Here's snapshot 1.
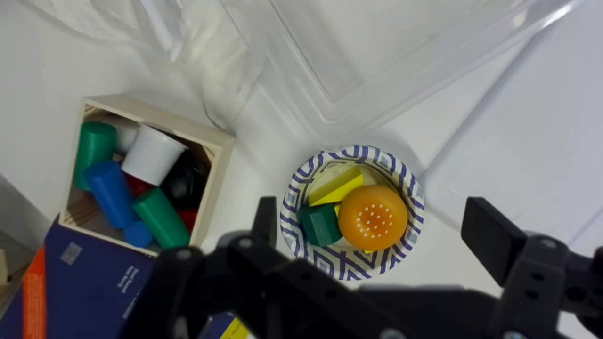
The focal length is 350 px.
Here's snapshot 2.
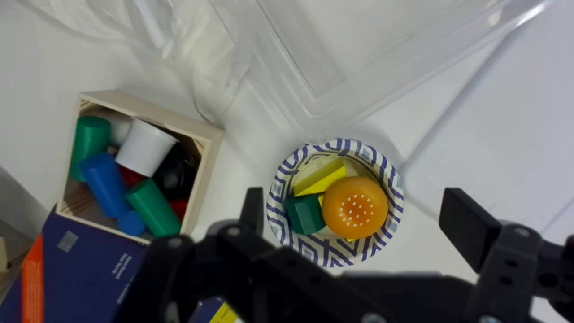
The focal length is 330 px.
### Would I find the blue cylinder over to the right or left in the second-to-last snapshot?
left

